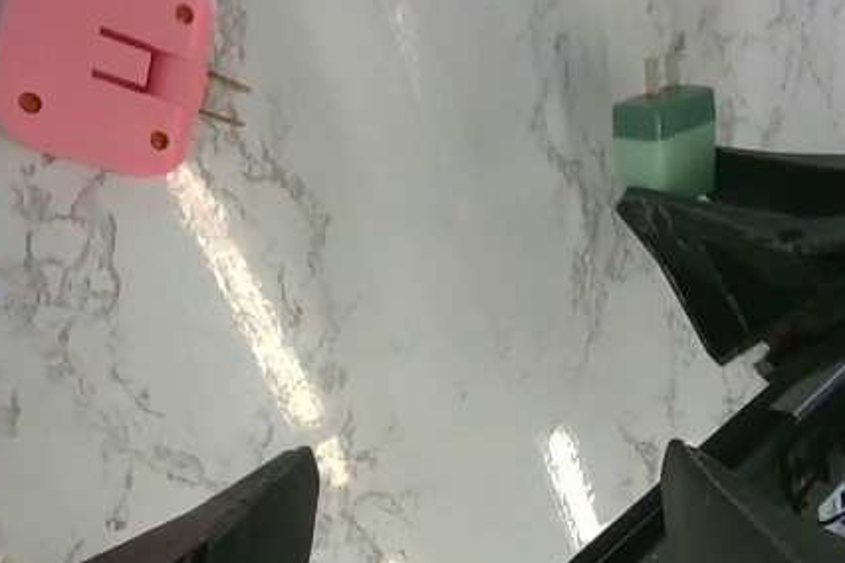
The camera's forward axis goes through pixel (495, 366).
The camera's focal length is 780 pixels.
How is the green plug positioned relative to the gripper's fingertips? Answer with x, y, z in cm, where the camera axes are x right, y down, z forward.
7.0, -11.5, 16.1

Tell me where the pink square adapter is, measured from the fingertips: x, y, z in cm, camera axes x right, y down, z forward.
-11.6, -10.7, 7.9

